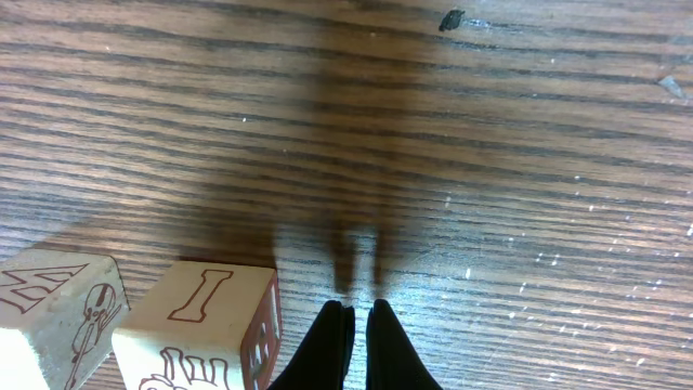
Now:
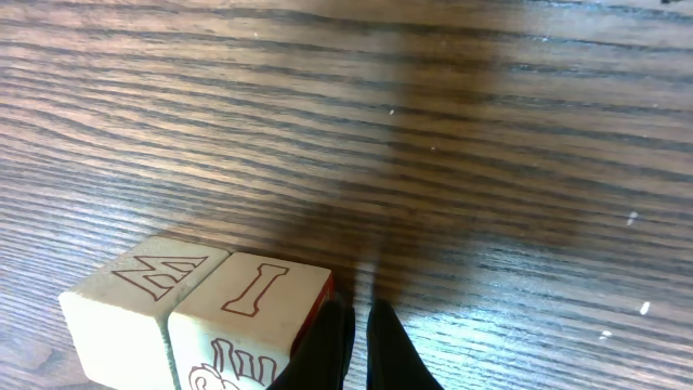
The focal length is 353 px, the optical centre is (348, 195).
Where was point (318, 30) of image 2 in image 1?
[168, 46]
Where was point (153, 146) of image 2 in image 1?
[15, 158]
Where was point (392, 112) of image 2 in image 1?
[246, 119]
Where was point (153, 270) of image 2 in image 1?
[23, 283]
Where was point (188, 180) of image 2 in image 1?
[59, 190]
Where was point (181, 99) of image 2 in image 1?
[39, 109]
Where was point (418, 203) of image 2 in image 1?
[280, 199]
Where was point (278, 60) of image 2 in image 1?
[134, 72]
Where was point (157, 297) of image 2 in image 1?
[25, 309]
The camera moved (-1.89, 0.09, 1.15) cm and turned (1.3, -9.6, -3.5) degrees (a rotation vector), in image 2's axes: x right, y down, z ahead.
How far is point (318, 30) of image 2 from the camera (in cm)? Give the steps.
In image 1: (168, 46)
Lens distortion: small
With the camera's turn undone = (168, 46) rotated by (-1.3, 9.6, 3.5) degrees = (247, 56)
Parallax in x = 247 − 318 = -71 px
Pixels from centre = 247 − 348 = -101 px
Depth = (focal length × move right − pixels from centre × move ahead) / parallax = (353 × (-1.89) − (-101) × 1.15) / (-71) = (-667.17 − (-116.15)) / (-71) = -551.02 / (-71) = 7.8 cm
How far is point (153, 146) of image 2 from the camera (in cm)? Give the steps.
In image 1: (15, 158)
Lens distortion: small
With the camera's turn undone = (15, 158) rotated by (-1.3, 9.6, 3.5) degrees = (115, 154)
Parallax in x = 115 − 153 = -38 px
Pixels from centre = 115 − 348 = -233 px
Depth = (focal length × move right − pixels from centre × move ahead) / parallax = (353 × (-1.89) − (-233) × 1.15) / (-38) = (-667.17 − (-267.95)) / (-38) = -399.22 / (-38) = 10.5 cm
